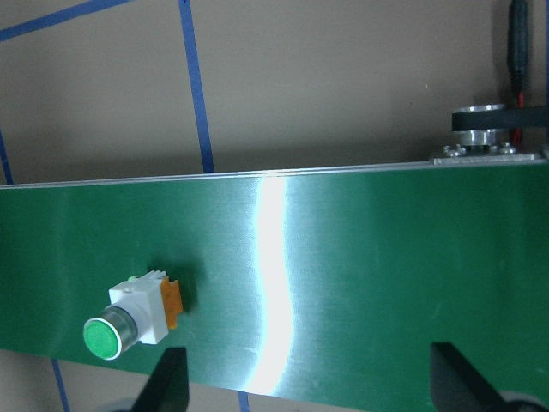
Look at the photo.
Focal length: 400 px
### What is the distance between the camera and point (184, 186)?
0.260 m

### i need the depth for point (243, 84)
0.301 m

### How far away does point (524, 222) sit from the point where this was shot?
0.194 m

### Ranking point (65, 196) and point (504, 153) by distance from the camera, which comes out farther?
point (65, 196)

